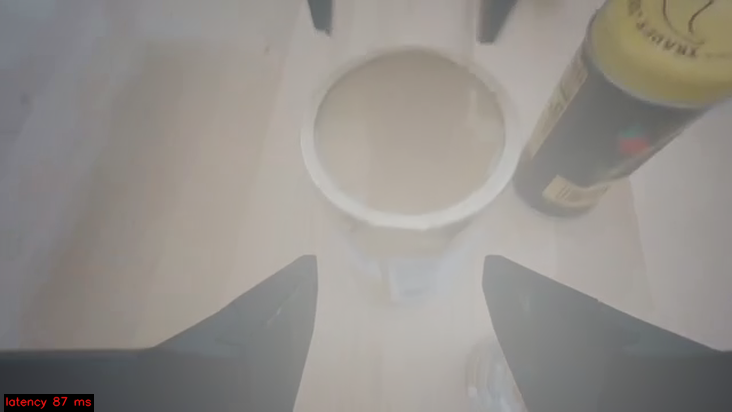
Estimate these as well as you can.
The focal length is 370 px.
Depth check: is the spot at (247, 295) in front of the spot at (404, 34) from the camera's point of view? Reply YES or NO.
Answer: YES.
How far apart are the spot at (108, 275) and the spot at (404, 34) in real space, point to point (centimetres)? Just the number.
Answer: 24
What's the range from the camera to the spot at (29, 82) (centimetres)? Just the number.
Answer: 27
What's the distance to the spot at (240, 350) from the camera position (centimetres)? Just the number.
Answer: 6
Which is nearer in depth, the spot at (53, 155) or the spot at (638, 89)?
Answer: spot at (638, 89)
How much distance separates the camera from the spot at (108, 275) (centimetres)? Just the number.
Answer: 20
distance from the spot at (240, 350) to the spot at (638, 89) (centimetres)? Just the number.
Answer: 13
